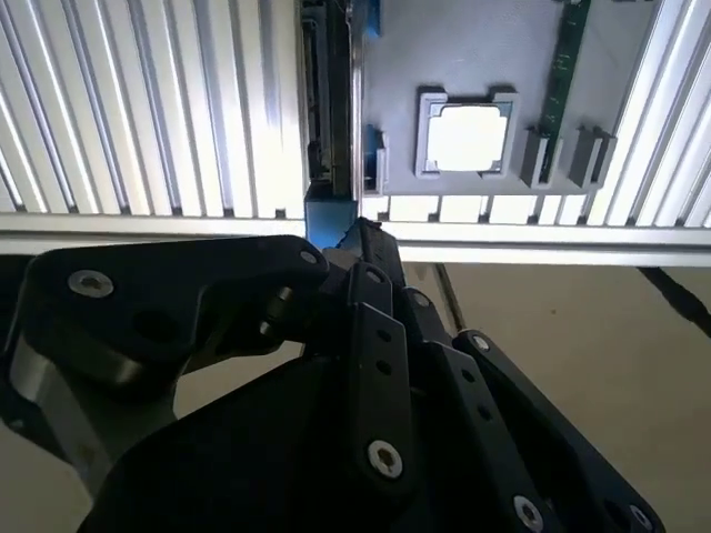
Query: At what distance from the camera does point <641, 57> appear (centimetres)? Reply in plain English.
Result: It's roughly 28.4 cm from the lens.
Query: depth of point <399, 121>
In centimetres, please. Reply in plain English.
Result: Roughly 29.6 cm.
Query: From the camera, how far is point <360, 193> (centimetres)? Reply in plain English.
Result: About 17.2 cm.
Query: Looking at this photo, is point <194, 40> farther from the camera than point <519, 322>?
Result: no
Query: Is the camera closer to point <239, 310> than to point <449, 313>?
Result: yes
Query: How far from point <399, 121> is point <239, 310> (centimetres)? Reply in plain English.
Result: I'd say 23.6 cm.
